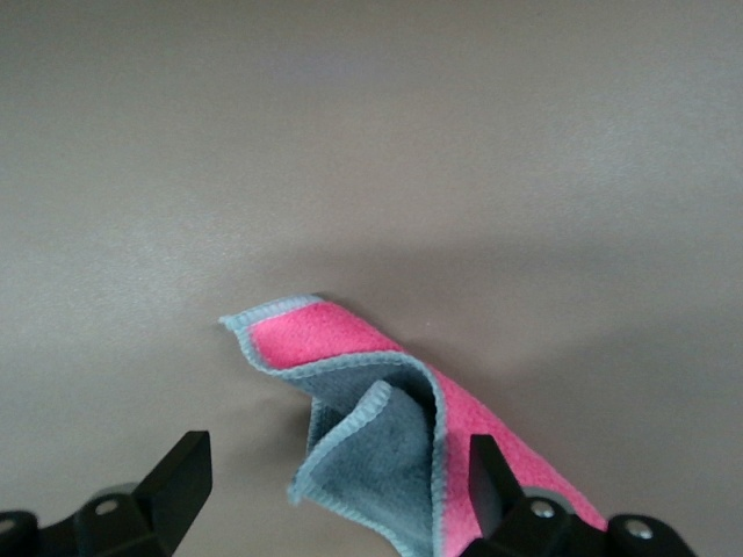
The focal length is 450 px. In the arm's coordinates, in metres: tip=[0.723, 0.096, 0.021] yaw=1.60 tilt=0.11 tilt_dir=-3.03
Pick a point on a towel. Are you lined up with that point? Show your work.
Towel: pixel (388, 435)
Where the gripper would land: (344, 443)
Gap right in the picture ≈ 0.015 m
Gap up in the picture ≈ 0.006 m
Picture right, in the arm's axes = (cos(yaw), sin(yaw)) = (cos(1.60), sin(1.60)) = (-0.029, 1.000)
Picture up, in the arm's axes = (-sin(yaw), cos(yaw)) = (-1.000, -0.029)
Move = gap right · picture right + gap up · picture up = 0.015 · (-0.029, 1.000) + 0.006 · (-1.000, -0.029) = (-0.006, 0.015) m
Goal = tip + move = (0.723, 0.096) + (-0.006, 0.015) = (0.717, 0.111) m
Length of the move = √((-0.006)² + 0.015²) = 0.016 m
Lined up (within 0.02 m)? 0.016 < 0.02, so yes
